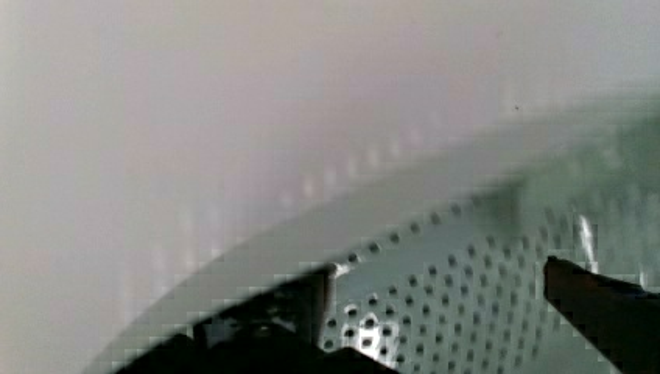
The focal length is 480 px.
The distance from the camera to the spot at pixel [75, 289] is 8 inches.
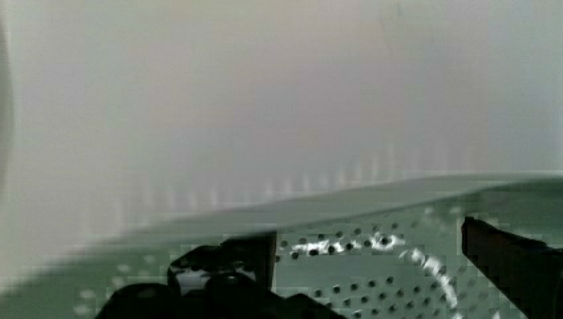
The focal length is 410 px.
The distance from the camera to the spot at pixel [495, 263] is 6 inches.
